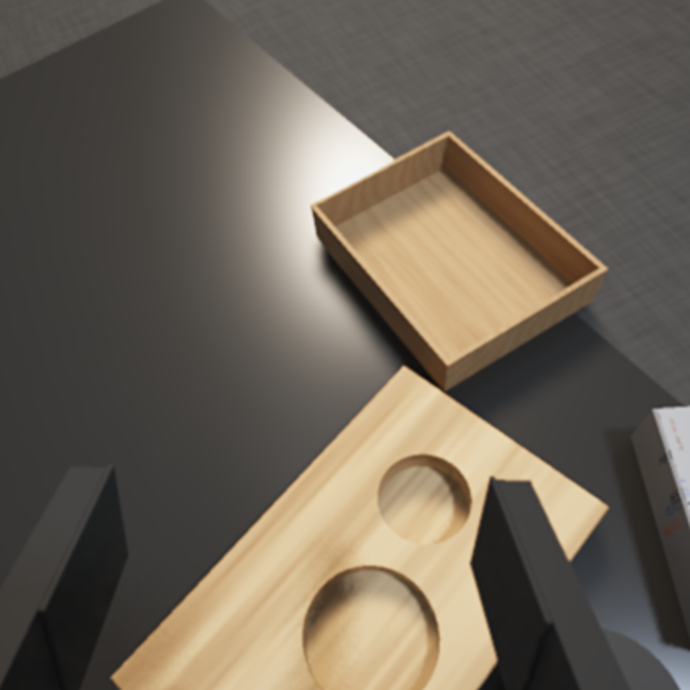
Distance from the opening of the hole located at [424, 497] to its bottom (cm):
1.1
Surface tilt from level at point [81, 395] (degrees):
0
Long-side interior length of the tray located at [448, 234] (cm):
8.8
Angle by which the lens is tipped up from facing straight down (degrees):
33
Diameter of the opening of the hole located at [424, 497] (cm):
2.9
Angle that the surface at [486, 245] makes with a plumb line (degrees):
90
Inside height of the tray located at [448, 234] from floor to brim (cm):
1.7
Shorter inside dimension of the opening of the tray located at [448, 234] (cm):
6.5
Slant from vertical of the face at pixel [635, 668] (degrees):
90
